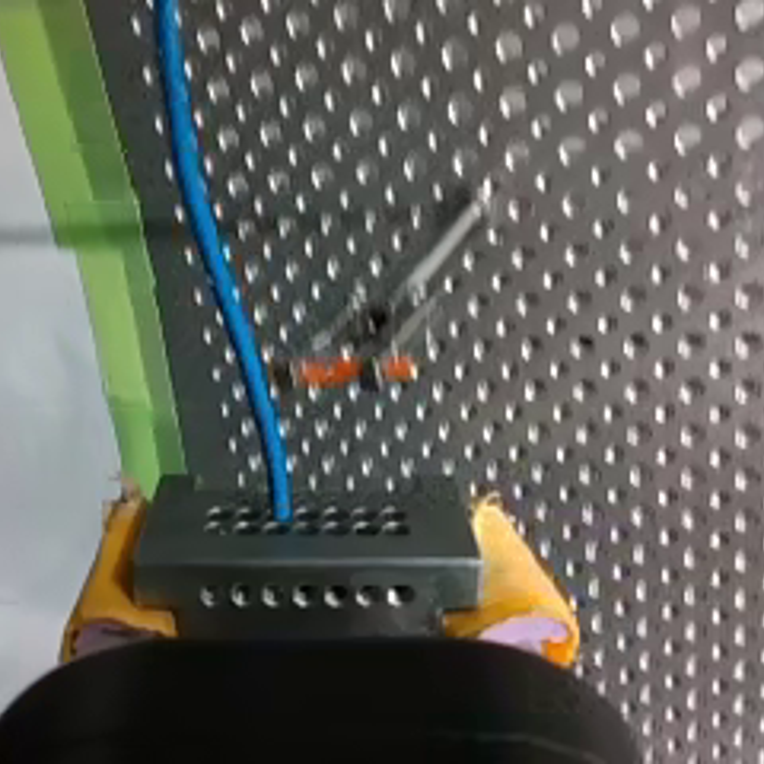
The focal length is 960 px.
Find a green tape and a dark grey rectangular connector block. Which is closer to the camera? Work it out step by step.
Green tape: at (55, 74), depth ≈ 42.5 cm
Dark grey rectangular connector block: at (354, 571), depth ≈ 10.9 cm
Compare the depths: 10.9 < 42.5
Closer: dark grey rectangular connector block
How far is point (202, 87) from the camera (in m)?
0.402
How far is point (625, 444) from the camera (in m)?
0.401
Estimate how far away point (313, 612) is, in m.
0.111
